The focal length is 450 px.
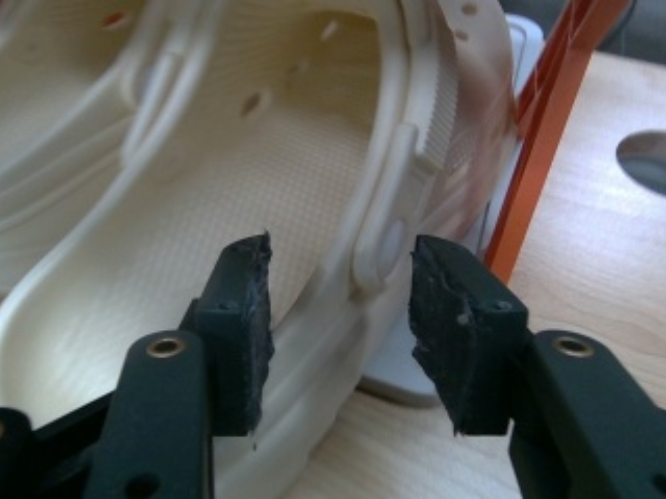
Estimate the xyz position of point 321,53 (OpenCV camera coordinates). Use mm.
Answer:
(-5, -84, 192)

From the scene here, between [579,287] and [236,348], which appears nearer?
[236,348]

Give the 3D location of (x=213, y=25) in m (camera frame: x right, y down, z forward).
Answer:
(-0.042, -0.078, 0.155)

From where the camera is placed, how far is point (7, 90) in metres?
0.181

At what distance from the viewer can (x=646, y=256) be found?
0.195m

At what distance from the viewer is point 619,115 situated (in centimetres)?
25.0

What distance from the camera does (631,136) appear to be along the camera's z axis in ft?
0.793

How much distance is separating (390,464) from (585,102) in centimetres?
22.2

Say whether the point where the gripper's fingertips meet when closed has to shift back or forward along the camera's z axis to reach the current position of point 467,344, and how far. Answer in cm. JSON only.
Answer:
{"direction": "back", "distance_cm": 3.6}

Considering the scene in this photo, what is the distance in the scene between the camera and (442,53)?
0.452ft

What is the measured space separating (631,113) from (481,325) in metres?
0.238

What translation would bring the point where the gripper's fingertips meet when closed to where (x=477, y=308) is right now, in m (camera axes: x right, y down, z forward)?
(0.021, 0.003, -0.038)

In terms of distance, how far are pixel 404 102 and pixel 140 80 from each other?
95 mm

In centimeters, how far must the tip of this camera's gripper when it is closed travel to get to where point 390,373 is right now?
5.7

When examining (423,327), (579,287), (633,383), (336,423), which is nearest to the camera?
(633,383)

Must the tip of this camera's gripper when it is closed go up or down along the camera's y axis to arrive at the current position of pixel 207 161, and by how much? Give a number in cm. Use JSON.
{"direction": "up", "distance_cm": 4.1}

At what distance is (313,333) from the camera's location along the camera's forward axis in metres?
0.125

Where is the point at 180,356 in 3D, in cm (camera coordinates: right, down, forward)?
(-2.3, 1.6, 6.7)

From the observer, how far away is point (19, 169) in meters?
0.138

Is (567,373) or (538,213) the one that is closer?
(567,373)

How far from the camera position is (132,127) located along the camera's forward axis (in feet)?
0.510

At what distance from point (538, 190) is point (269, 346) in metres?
0.101

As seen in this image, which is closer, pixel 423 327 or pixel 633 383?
pixel 633 383

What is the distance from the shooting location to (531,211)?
0.147 m

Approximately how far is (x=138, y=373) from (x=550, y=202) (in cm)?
20.1

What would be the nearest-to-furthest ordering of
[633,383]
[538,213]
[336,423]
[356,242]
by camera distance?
[633,383]
[356,242]
[336,423]
[538,213]
